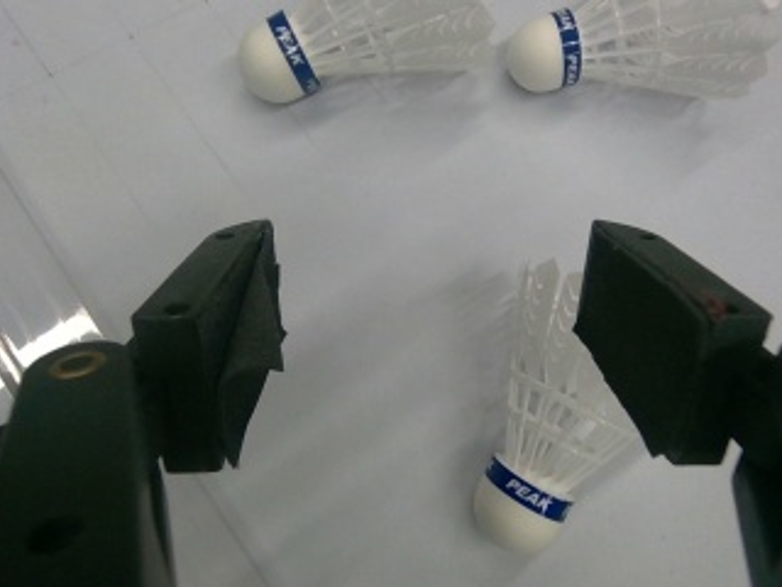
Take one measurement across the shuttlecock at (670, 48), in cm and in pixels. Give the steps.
Real size ≈ 8.1 cm
Opposite edges: (509, 48), (766, 48)
Size in the image = 766 - 509 = 257 px
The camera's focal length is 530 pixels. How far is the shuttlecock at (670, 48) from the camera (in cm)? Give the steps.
Depth = focal length · real size / size in the image = 530 · 8.1 / 257 = 16.7 cm
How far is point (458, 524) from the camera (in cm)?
16.3
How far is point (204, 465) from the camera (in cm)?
8.1
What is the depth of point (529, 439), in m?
0.145
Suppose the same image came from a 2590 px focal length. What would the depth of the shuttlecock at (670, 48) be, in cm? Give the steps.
Depth = focal length · real size / size in the image = 2590 · 8.1 / 257 = 81.6 cm
